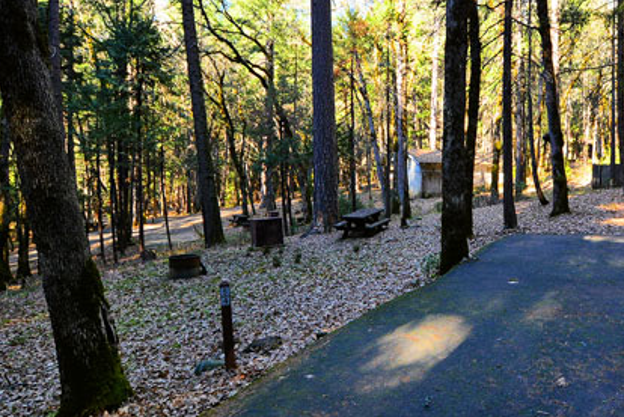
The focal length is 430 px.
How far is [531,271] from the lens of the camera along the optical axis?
258 inches

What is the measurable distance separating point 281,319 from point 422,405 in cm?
362

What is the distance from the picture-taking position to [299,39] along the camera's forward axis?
26.1m

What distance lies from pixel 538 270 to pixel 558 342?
2.72 metres

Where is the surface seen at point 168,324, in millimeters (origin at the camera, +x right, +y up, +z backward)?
(-2136, -1782, -7562)

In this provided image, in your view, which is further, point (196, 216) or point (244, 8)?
point (196, 216)

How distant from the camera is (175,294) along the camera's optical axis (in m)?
9.56

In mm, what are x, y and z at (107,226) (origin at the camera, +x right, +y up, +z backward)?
(-17042, -1305, -42309)

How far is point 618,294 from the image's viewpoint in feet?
16.7

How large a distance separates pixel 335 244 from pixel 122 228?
12421mm

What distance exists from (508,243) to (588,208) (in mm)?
5827

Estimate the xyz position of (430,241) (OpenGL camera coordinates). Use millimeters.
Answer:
(3219, -864, -11231)

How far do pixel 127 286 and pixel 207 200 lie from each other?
171 inches

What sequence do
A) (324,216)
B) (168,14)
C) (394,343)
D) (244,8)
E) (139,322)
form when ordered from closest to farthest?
(394,343) < (139,322) < (324,216) < (244,8) < (168,14)

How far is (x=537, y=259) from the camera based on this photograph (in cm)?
719

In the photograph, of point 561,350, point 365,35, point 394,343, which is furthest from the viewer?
point 365,35

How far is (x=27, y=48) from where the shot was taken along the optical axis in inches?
165

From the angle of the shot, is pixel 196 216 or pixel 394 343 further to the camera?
pixel 196 216

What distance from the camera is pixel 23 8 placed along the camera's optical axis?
416 cm

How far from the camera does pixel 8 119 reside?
169 inches

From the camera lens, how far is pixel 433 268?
7.99 meters

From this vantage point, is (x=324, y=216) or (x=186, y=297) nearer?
(x=186, y=297)

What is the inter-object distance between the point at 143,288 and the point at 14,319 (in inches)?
88.2
